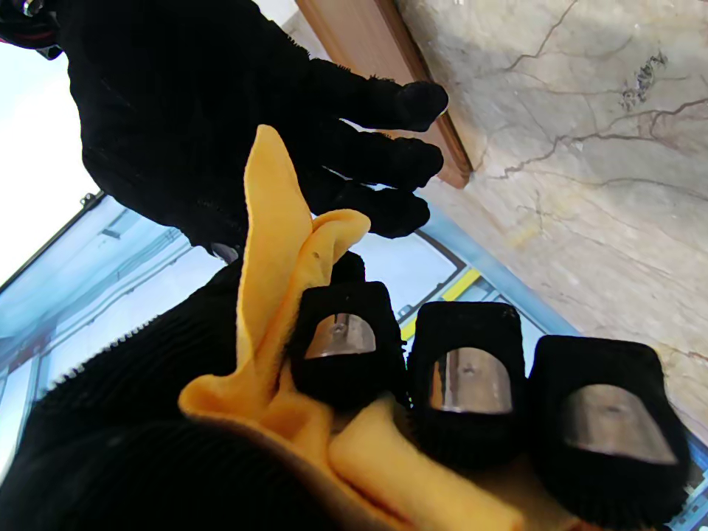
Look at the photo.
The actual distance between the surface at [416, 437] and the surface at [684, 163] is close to 0.18 metres.
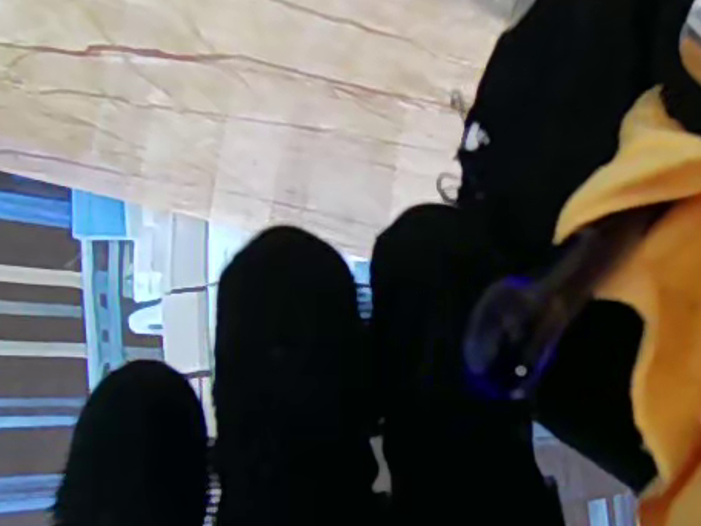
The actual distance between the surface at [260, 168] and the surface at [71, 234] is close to 0.11 metres.
